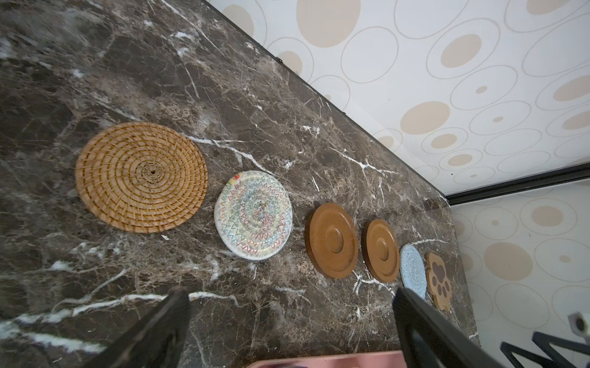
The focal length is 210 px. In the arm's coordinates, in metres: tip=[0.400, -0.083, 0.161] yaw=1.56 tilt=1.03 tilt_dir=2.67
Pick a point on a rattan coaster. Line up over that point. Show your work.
Rattan coaster: pixel (140, 165)
Going straight down, the gripper lands at: (199, 292)
Offset right in the image ≈ -0.075 m
Offset up in the image ≈ 0.107 m
Image right, in the arm's axes = (cos(yaw), sin(yaw)) = (cos(1.56), sin(1.56)) = (0.011, 1.000)
Image up, in the arm's axes = (-sin(yaw), cos(yaw)) = (-1.000, 0.011)
Move = offset right × image right + offset up × image up = -0.075 × (0.011, 1.000) + 0.107 × (-1.000, 0.011) = (-0.108, -0.074) m
Goal = tip + move = (0.400, -0.083) + (-0.108, -0.074) = (0.292, -0.157) m
Distance to move = √((-0.108)² + (-0.074)²) = 0.131 m
Lined up already (within 0.02 m)? 0.131 ≥ 0.02, so no
